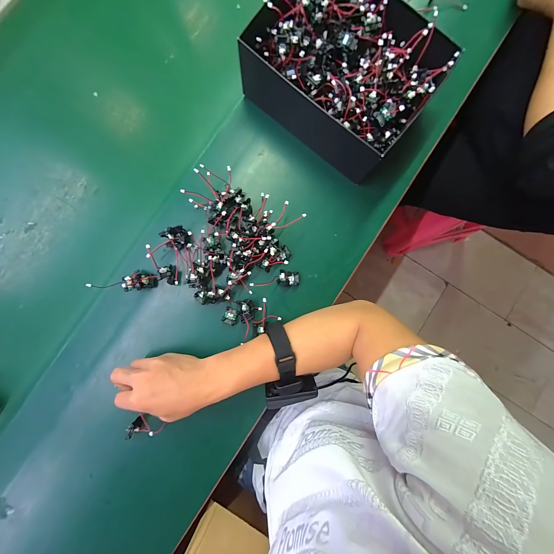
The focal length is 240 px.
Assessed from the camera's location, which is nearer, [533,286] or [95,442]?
[95,442]

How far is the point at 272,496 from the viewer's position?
1.225ft

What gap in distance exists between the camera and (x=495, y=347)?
108.8 centimetres

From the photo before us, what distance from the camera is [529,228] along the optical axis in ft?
1.87

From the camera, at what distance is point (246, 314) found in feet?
1.17

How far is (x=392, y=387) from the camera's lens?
0.745 ft

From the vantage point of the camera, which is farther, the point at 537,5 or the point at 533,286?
the point at 533,286

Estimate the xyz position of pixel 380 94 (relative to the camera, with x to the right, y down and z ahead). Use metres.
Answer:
(0.139, -0.244, 0.327)

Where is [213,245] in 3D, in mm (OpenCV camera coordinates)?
(-91, -45, 352)

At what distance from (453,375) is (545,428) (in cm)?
145.1

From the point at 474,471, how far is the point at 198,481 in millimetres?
430

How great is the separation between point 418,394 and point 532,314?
1.41 m

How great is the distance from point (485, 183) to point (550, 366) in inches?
41.46

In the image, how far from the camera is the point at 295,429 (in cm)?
40.2

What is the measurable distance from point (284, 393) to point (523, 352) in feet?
4.34

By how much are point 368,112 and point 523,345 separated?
131.3 centimetres

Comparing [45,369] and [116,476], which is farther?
[116,476]

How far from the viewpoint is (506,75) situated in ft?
1.55

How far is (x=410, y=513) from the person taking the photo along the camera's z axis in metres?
0.16

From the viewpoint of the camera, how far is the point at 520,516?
0.13 meters

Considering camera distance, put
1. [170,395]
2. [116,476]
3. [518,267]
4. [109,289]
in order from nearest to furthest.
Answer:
[170,395]
[109,289]
[116,476]
[518,267]

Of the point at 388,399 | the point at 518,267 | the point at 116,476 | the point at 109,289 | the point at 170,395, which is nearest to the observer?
the point at 388,399

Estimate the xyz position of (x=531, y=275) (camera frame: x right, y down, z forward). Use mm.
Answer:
(1134, -8, 1090)
